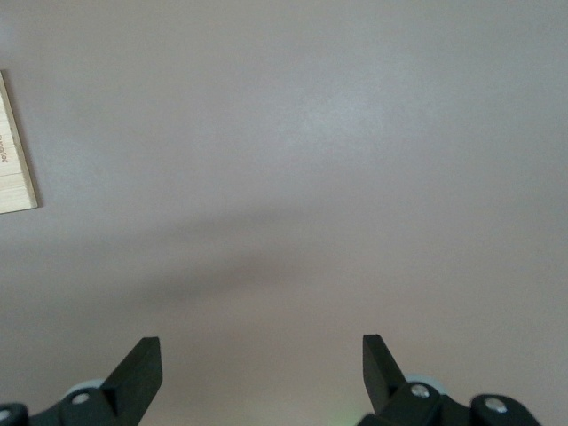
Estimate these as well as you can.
Give me the range from the camera to the point at (443, 309). -> 65.0 cm.
For my depth test, please say which of the point at (194, 232) and the point at (78, 403) is the farther object. -> The point at (194, 232).
Work out how far the point at (469, 50) is from the camera's viewpoint. -> 57.5 cm.
How far is the point at (78, 403) from the point at (434, 316)? -> 66.5 cm.
Please tell me the depth of the point at (76, 360) as seen from the camera. -> 67.0 cm.
Distance from camera to the point at (421, 353): does it exceed 200 cm? Answer yes or no. -> No.
If you stretched a string from the point at (469, 50) straight to the point at (443, 309), how long would it be? -> 46.5 cm.
How far from the camera would you say the point at (434, 316) is? -> 65.3 cm.
